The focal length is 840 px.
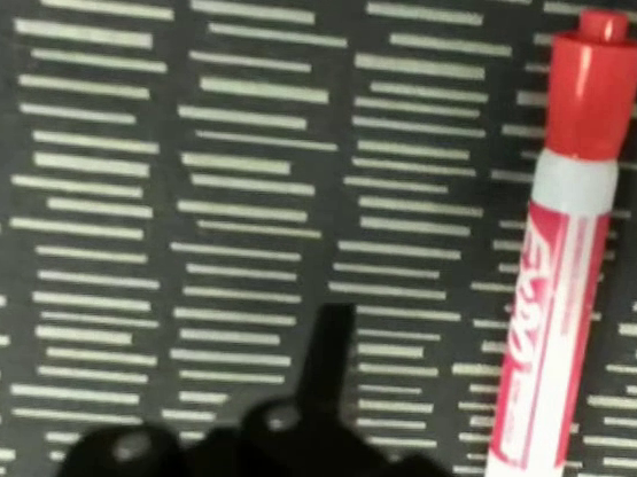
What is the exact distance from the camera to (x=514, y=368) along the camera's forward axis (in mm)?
190

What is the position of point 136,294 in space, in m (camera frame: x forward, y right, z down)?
(0.204, -0.042, 0.013)

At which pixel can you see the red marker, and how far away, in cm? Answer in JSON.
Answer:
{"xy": [565, 274], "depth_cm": 17.6}

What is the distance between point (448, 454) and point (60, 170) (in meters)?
0.117

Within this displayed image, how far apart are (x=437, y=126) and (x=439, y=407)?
74mm

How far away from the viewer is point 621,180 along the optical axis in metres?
0.183

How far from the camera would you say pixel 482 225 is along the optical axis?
19.0 cm

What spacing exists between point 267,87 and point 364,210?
0.034m

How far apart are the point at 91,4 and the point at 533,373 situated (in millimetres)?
123

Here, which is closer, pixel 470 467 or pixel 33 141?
pixel 33 141

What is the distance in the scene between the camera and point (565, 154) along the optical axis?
166 millimetres

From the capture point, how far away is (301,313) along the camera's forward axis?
0.202 m

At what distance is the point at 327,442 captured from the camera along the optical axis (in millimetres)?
111

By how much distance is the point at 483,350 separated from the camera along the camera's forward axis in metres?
0.203

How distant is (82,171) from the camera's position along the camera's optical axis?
0.192 metres

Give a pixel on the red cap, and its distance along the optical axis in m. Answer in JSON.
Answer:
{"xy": [596, 95], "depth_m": 0.158}

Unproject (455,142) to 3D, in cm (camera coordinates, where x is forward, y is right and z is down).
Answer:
(18.2, 3.0, -2.1)

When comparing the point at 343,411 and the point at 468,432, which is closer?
the point at 343,411

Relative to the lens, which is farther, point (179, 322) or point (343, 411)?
point (179, 322)
